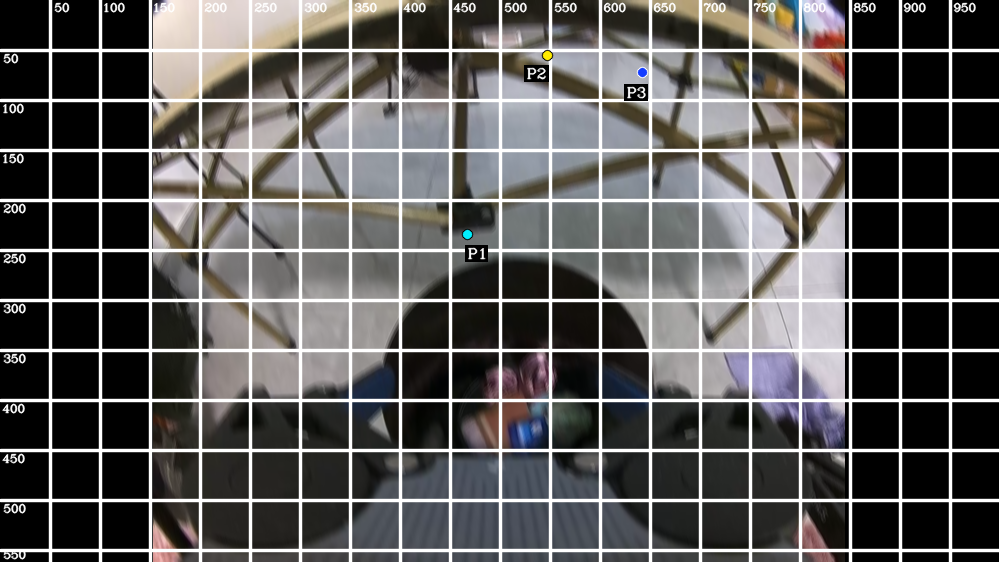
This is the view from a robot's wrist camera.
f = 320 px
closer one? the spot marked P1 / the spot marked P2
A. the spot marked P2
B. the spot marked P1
B

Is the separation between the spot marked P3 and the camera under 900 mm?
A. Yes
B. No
B

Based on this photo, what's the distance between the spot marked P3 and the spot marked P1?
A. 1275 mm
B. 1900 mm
A

